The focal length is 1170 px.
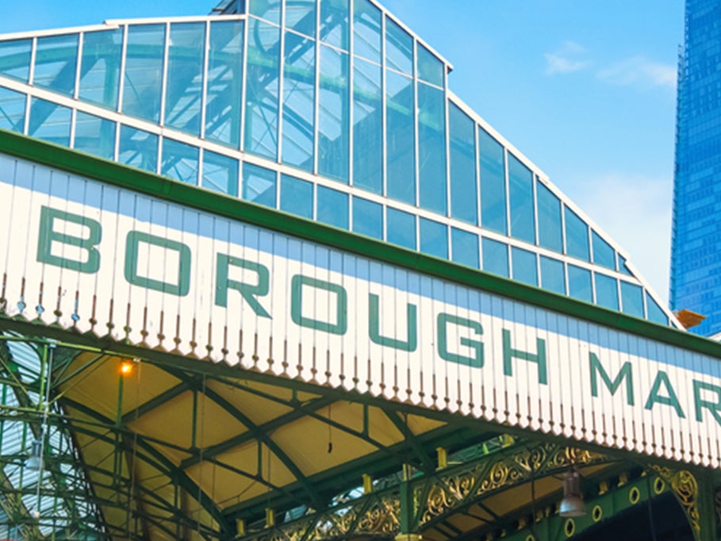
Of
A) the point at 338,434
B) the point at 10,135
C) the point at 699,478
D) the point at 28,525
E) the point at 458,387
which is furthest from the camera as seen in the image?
the point at 28,525

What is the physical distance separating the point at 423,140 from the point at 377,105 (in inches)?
45.3

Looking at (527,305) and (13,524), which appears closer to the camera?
(527,305)

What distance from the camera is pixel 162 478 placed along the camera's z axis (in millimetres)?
26894

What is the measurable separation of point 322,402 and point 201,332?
10052mm

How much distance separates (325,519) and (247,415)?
2.58 metres

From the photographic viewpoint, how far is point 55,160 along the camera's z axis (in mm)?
9811

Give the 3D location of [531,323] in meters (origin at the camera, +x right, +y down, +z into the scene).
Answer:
(1.77, 0.55, 12.14)

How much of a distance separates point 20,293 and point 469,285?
4602mm

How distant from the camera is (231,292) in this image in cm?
1037

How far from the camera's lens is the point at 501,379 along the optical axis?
38.3 feet

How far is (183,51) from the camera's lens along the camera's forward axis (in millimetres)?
21701

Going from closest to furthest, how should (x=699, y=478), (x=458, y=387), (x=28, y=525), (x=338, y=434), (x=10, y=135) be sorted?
(x=10, y=135)
(x=458, y=387)
(x=699, y=478)
(x=338, y=434)
(x=28, y=525)

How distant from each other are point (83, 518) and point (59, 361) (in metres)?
10.2

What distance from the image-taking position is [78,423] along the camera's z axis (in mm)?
24498

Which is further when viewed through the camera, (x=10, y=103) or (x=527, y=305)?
(x=10, y=103)

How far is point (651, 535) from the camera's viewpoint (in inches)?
975

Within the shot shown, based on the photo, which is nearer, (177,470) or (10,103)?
(10,103)

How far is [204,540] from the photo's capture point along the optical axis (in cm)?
2794

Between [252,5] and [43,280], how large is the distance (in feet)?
48.0

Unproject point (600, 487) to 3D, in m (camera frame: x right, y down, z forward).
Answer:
(4.61, 4.15, 22.05)

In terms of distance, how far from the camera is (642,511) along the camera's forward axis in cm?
2435

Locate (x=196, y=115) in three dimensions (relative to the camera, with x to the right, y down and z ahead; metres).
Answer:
(-2.96, -2.77, 21.55)
